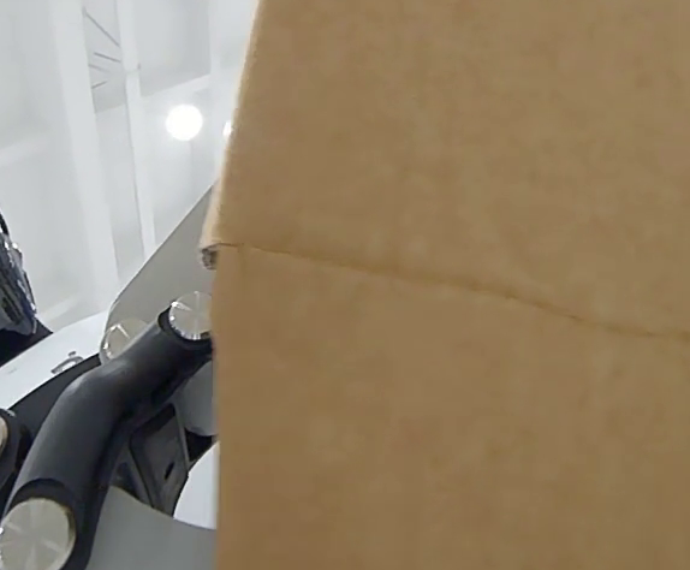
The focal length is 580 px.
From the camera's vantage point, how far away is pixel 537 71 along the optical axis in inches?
2.50

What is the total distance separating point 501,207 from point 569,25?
2.5cm

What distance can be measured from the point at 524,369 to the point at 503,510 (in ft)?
0.040

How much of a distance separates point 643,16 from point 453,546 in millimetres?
60

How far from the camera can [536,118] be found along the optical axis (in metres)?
0.062

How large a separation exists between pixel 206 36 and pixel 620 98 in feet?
12.430

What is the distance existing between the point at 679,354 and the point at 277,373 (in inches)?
1.56

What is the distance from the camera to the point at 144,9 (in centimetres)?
304.1

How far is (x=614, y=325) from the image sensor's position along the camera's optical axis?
6.1cm

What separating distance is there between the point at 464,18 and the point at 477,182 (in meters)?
0.020

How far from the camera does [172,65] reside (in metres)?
3.334

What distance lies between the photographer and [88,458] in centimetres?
7.1

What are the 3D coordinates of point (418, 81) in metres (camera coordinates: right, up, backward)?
(0.007, 0.022, -0.062)

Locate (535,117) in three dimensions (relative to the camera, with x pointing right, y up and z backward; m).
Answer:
(0.020, 0.018, -0.062)

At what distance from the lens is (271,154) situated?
0.058m

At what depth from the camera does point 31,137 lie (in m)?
3.060

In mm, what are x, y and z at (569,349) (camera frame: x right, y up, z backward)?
(21, -6, -60)

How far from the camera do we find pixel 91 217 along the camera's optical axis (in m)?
3.283
